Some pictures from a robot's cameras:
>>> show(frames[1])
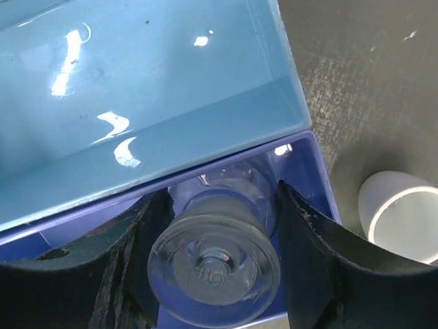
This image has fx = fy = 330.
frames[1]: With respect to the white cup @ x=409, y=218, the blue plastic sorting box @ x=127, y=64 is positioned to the left in the frame.
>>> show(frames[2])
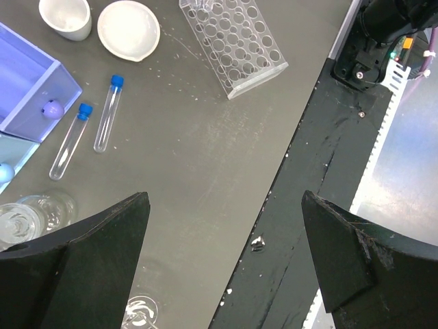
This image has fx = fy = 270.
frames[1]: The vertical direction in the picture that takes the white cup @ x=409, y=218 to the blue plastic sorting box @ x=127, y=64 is up.
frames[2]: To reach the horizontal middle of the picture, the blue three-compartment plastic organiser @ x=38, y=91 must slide right.
